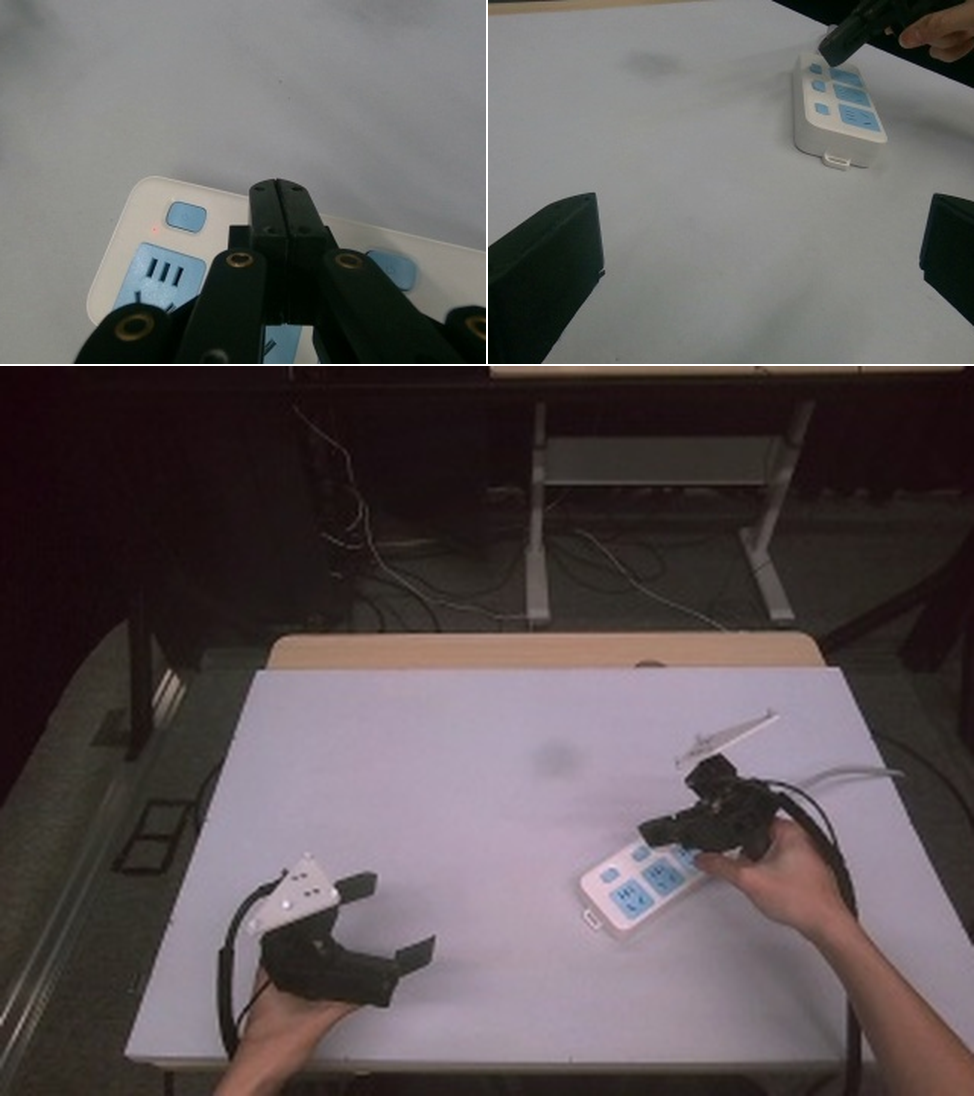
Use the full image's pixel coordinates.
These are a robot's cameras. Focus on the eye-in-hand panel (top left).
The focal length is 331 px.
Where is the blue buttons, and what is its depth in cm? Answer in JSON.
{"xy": [187, 214], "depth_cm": 14.6}
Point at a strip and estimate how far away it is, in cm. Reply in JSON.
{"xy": [140, 228], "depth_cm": 14.9}
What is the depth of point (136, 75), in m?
0.22
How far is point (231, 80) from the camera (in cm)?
20.3
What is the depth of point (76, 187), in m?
0.20
